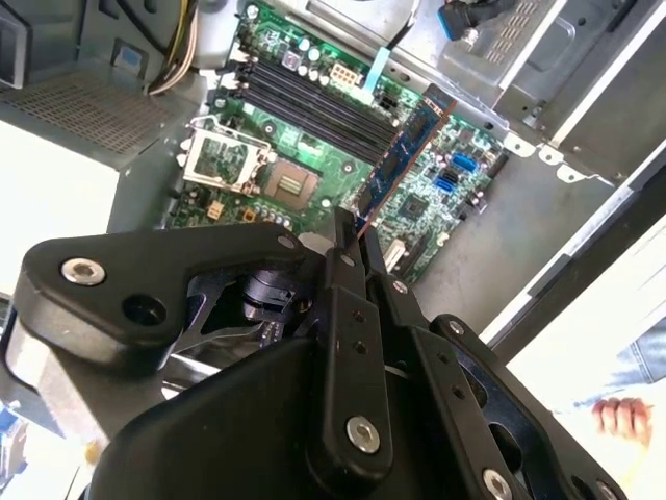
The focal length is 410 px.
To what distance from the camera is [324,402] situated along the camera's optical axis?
2.61 inches

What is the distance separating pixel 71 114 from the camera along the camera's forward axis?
240mm

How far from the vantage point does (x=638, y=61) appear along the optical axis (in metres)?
0.248

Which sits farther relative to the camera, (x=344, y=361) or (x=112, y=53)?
(x=112, y=53)

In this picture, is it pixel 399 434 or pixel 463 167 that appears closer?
pixel 399 434

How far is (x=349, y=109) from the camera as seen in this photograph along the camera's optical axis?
0.331 m

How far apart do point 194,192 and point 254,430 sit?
331mm

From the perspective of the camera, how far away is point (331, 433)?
2.39 inches

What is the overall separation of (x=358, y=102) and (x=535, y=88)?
14.6 cm

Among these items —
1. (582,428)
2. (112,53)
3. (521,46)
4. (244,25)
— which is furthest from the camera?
(582,428)

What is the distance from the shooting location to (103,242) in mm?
77

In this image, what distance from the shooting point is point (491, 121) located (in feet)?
1.140

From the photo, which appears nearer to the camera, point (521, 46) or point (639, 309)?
point (521, 46)

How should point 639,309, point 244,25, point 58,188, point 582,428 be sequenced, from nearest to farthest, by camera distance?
point 58,188
point 244,25
point 639,309
point 582,428

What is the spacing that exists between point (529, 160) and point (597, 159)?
0.103 m

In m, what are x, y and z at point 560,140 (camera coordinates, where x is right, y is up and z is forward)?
(0.117, 0.056, 0.209)

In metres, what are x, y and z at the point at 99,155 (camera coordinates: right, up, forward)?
(-0.125, 0.050, 0.220)

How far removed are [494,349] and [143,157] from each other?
24.9 cm

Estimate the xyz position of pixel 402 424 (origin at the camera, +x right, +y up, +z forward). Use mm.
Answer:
(13, -33, 77)

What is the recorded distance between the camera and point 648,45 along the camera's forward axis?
0.806 feet

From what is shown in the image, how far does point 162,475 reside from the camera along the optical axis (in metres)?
0.051

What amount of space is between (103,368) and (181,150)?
0.298 metres

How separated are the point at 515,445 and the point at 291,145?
302 mm
